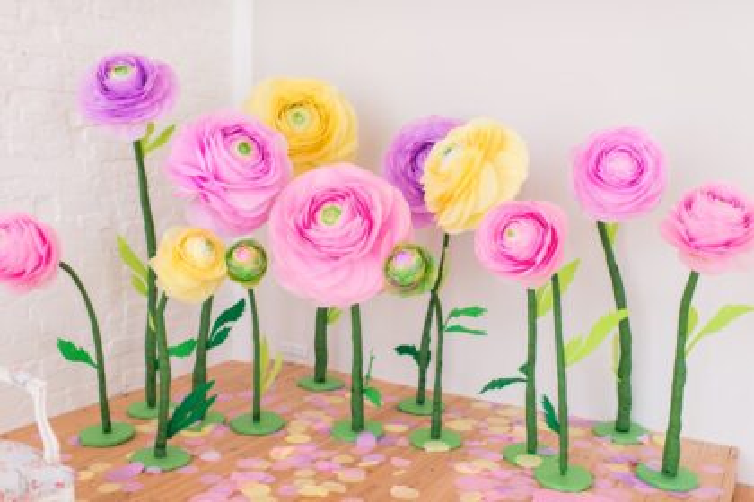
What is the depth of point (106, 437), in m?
2.93
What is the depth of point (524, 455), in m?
3.10
